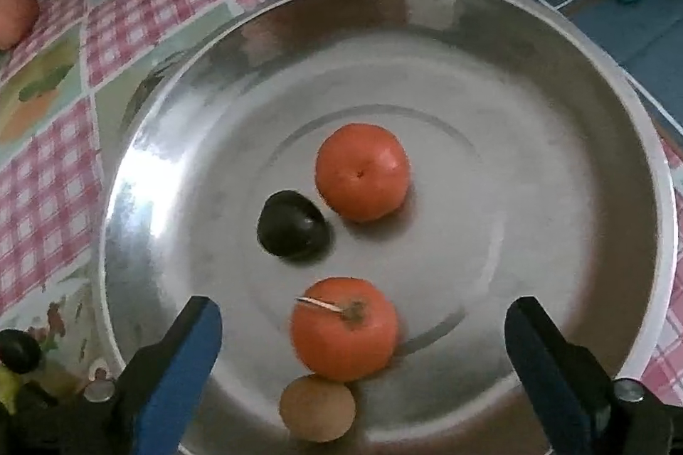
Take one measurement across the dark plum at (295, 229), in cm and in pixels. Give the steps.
Physical size ≈ 2.7 cm
Opposite edges: (281, 259), (310, 199)
Size in the image = sqrt((310 - 281)^2 + (259 - 199)^2) = 67 px
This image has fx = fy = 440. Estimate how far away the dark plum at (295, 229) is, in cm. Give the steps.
Depth = focal length * physical size / size in the image = 440 * 2.7 / 67 = 17.7 cm
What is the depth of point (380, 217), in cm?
18.4
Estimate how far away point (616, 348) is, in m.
0.116
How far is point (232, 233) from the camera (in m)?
0.195
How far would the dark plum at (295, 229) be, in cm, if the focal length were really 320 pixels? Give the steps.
Depth = focal length * physical size / size in the image = 320 * 2.7 / 67 = 12.9 cm
